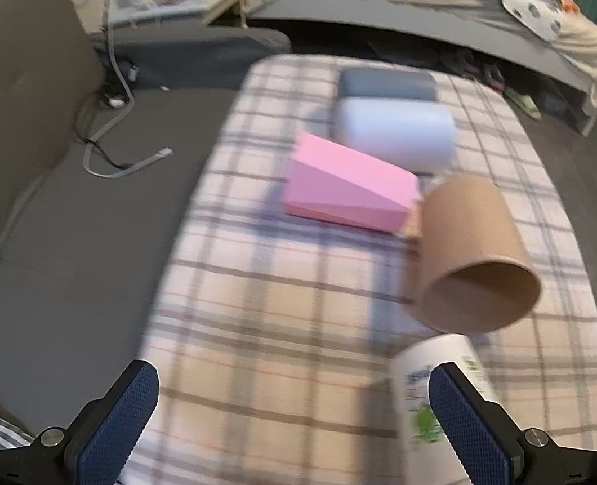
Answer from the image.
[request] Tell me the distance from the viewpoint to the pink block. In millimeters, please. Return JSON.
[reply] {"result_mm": 248}
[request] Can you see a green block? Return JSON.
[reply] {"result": false}
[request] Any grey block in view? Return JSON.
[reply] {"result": true}
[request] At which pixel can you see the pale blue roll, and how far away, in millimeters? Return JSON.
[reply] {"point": [395, 133], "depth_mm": 279}
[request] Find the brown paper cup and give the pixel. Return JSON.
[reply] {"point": [471, 254]}
